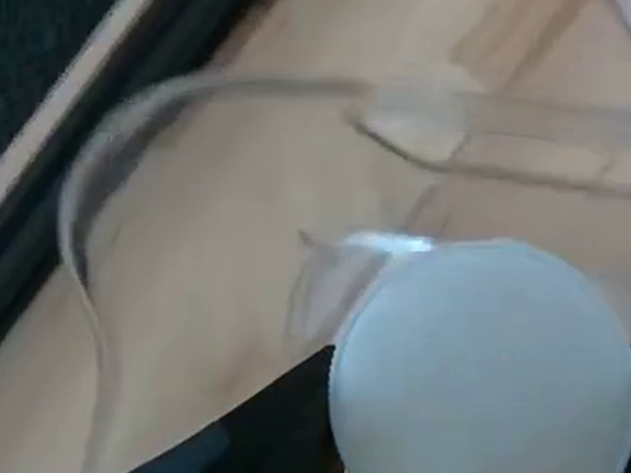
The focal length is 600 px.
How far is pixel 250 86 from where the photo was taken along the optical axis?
0.766ft

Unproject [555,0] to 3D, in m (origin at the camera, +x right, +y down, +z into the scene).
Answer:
(0.086, -0.084, 0.208)

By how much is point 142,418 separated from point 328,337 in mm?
74

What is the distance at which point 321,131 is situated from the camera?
0.733ft

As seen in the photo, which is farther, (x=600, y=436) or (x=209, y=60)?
(x=209, y=60)

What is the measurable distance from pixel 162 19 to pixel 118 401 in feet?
0.45

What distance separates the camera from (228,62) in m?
0.24

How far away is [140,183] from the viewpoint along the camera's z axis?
23.9 centimetres

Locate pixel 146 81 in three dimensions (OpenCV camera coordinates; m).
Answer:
(-0.059, -0.056, 0.232)

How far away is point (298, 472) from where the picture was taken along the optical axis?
0.07 metres

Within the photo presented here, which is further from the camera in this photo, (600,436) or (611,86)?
(611,86)

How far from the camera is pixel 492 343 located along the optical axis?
0.09 metres

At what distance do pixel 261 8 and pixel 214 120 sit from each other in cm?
4.6

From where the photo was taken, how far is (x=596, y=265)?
0.624 ft

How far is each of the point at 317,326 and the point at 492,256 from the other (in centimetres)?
12.7

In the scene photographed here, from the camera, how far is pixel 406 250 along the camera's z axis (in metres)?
0.21
